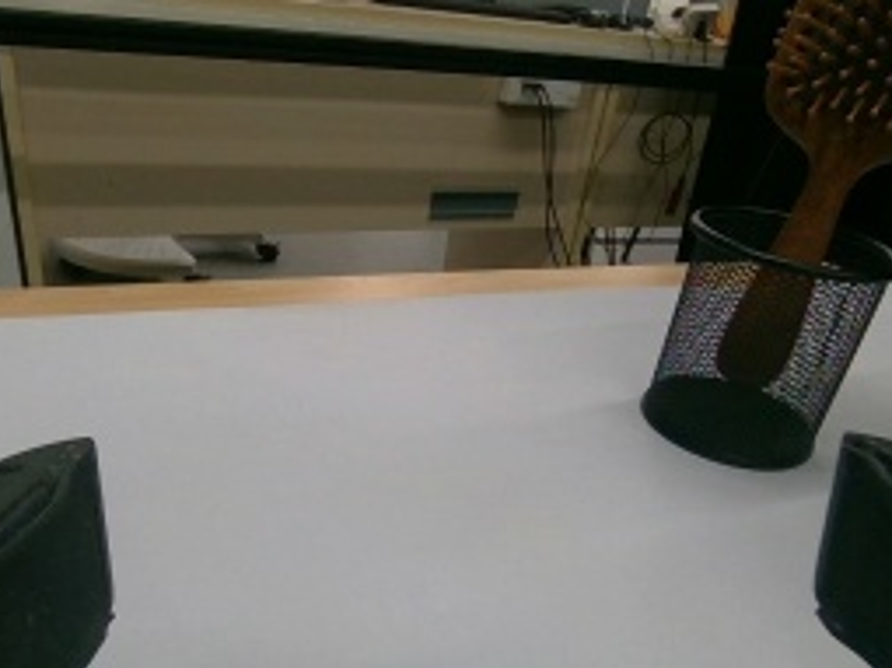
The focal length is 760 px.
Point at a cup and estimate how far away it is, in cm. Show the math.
Position in the image: (739, 414)
Opposite edges: (737, 463), (791, 263)
Size in pixels = √((791 - 737)² + (463 - 263)²) = 207 px
Actual size ≈ 9.3 cm
Distance from the camera = focal length × actual size / size in pixels = 760 × 9.3 / 207 = 34.1 cm
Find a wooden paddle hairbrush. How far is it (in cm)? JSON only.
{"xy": [883, 68], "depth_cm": 30.2}
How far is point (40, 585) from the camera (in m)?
0.076
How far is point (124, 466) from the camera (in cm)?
30.2
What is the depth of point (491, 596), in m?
0.259
